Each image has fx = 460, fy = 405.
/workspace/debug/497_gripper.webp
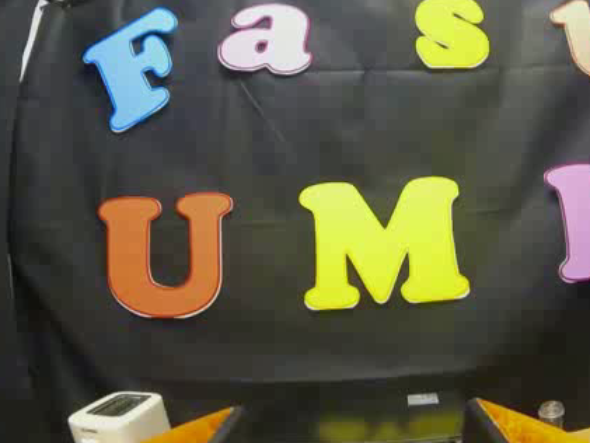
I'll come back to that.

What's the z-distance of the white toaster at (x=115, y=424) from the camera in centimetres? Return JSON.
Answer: {"value_cm": 62.6}
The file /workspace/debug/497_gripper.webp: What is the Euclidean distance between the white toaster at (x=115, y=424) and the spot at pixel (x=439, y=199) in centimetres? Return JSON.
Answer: {"value_cm": 77.9}
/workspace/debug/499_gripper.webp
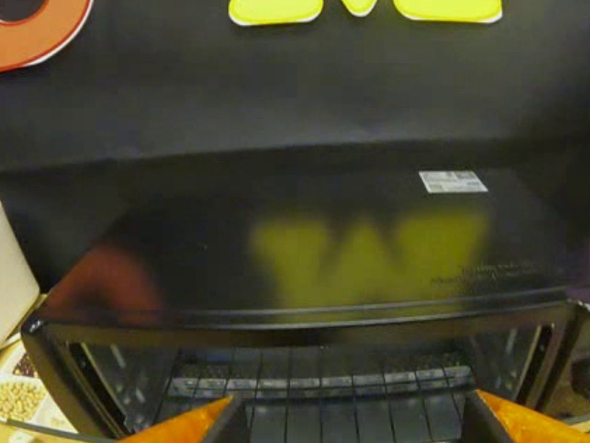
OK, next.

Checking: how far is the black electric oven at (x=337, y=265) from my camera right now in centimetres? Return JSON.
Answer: {"value_cm": 21.8}
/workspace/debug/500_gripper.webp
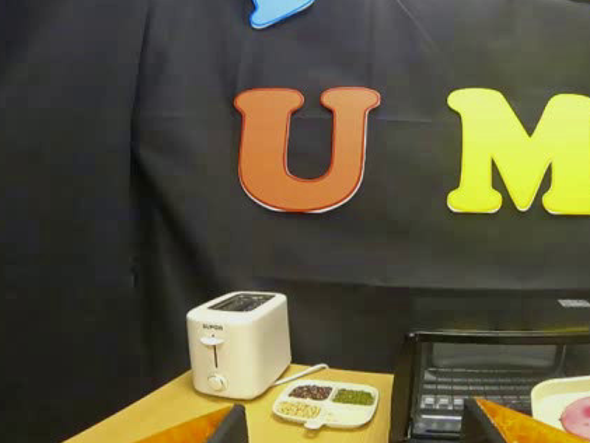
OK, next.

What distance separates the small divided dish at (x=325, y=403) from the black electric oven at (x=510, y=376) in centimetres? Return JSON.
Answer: {"value_cm": 28.9}
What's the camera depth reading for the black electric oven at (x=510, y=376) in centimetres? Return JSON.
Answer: {"value_cm": 59.5}
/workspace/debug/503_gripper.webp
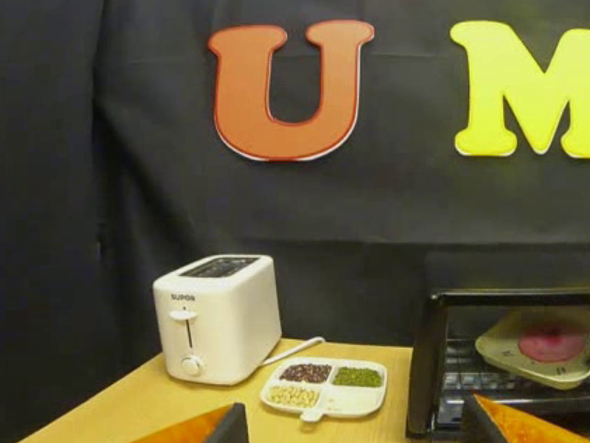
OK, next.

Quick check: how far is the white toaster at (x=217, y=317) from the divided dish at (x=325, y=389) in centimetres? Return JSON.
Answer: {"value_cm": 16.2}
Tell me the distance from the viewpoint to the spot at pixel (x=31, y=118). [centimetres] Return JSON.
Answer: {"value_cm": 63.8}
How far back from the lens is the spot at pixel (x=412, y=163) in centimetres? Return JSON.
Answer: {"value_cm": 72.3}
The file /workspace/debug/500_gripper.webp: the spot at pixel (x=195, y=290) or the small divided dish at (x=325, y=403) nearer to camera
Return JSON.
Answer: {"value": "small divided dish at (x=325, y=403)"}
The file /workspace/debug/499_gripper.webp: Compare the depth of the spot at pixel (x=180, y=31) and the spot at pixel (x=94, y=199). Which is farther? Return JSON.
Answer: {"value": "spot at pixel (x=94, y=199)"}
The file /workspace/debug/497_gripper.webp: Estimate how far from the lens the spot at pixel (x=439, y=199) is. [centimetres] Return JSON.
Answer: {"value_cm": 88.4}
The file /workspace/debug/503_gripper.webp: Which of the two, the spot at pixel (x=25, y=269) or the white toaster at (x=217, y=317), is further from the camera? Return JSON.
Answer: {"value": "spot at pixel (x=25, y=269)"}
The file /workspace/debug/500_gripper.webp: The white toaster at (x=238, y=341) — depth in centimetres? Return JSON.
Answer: {"value_cm": 63.2}
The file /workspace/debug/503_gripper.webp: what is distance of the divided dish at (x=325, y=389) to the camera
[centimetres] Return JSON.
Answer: {"value_cm": 50.4}
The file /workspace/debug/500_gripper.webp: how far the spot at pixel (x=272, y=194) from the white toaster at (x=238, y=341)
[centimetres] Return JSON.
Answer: {"value_cm": 37.7}
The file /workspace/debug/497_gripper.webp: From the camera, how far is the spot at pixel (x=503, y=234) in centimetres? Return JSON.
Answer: {"value_cm": 85.6}
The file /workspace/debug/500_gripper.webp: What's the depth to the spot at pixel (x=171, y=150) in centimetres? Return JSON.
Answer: {"value_cm": 90.9}
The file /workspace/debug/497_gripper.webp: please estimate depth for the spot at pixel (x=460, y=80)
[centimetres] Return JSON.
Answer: {"value_cm": 91.6}
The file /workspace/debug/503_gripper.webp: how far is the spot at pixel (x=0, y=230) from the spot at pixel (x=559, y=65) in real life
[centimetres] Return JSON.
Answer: {"value_cm": 100.0}
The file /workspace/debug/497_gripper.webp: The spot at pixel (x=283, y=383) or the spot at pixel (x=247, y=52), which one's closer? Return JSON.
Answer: {"value": "spot at pixel (x=283, y=383)"}
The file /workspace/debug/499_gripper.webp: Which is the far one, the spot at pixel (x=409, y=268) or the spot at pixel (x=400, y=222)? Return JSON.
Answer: {"value": "spot at pixel (x=400, y=222)"}
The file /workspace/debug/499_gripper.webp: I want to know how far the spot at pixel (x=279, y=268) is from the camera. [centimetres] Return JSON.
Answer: {"value_cm": 22.0}
